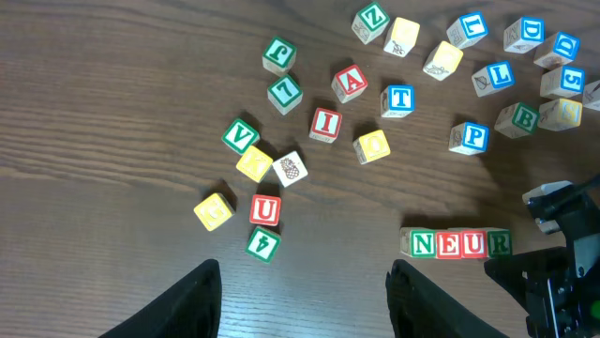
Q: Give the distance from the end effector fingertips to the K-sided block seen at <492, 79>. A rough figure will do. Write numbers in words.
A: thirty-eight centimetres
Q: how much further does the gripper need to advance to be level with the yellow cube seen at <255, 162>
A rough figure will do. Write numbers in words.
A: twenty-three centimetres
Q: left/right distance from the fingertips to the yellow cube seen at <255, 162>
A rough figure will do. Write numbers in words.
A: left: five centimetres
